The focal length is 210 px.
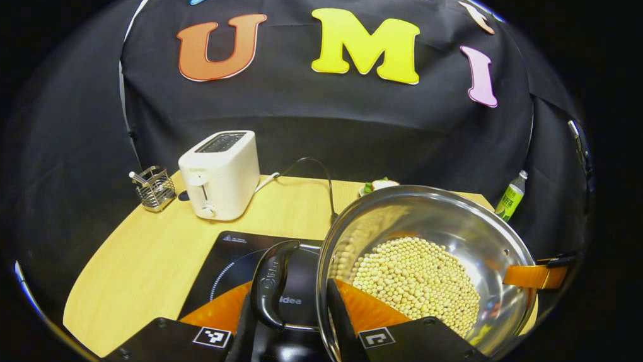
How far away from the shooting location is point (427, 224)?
0.728 ft

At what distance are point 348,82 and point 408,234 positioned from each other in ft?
1.641

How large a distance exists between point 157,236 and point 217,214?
155mm

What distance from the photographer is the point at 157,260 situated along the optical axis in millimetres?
250

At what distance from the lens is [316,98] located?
53.9 centimetres

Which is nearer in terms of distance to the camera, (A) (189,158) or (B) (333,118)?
(A) (189,158)

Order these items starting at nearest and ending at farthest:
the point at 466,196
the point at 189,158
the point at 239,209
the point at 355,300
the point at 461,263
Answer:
the point at 355,300 → the point at 461,263 → the point at 189,158 → the point at 239,209 → the point at 466,196

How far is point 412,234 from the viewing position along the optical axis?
0.224 m

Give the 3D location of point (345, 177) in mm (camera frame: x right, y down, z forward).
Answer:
(79, -14, 665)

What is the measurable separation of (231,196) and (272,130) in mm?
299

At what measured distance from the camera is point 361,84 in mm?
527

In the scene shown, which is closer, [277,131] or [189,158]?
[189,158]

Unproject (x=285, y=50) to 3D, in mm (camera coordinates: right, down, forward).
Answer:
(-89, -428, 455)

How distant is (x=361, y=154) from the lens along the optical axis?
2.064ft

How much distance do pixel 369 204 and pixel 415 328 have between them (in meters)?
0.139

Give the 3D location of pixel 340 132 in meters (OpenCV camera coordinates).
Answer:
(0.057, -0.165, 0.590)

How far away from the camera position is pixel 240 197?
384mm

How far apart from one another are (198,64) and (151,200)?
1.547 feet

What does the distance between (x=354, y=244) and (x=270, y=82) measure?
1.752ft

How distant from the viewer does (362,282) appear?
170mm

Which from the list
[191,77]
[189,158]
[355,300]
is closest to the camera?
[355,300]

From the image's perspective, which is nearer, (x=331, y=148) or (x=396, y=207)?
(x=396, y=207)

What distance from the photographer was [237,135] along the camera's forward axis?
435 millimetres
